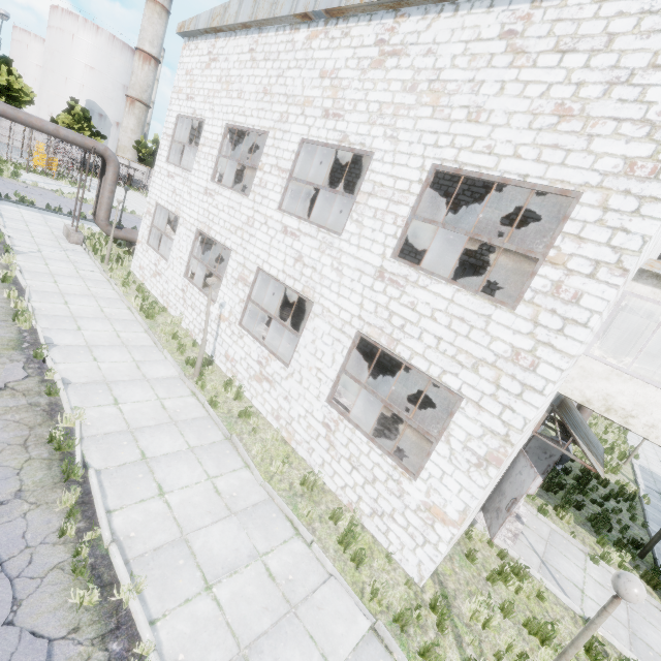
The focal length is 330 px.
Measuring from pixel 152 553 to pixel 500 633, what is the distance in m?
6.81

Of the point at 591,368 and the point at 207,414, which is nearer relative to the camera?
the point at 591,368

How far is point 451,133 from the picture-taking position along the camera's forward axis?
678cm

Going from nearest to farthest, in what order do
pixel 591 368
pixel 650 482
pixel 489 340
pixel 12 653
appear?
1. pixel 12 653
2. pixel 489 340
3. pixel 591 368
4. pixel 650 482

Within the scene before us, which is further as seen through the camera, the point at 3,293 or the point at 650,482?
the point at 650,482

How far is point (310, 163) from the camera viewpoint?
2177cm

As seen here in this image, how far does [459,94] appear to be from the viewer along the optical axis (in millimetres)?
6715

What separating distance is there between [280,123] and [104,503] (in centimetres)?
1074

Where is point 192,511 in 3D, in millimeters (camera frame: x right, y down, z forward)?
(-2658, 3494, 6371)

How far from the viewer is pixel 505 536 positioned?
9.05 metres

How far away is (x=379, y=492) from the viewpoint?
7.49 m

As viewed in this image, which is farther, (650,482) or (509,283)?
(650,482)

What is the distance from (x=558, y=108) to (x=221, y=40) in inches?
511

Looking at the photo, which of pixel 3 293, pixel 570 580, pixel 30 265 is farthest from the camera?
pixel 30 265

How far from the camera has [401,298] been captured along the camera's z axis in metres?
7.35

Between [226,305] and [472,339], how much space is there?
27.6ft

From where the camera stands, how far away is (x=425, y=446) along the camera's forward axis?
37.7 feet

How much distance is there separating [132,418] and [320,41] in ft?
36.9

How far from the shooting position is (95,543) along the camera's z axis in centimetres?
524

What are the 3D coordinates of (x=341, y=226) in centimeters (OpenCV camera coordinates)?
(67, -643, 2048)

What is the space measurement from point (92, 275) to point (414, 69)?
49.4 ft

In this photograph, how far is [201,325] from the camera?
1271cm

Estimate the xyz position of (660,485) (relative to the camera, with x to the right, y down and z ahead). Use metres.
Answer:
(18.97, 8.94, 19.00)
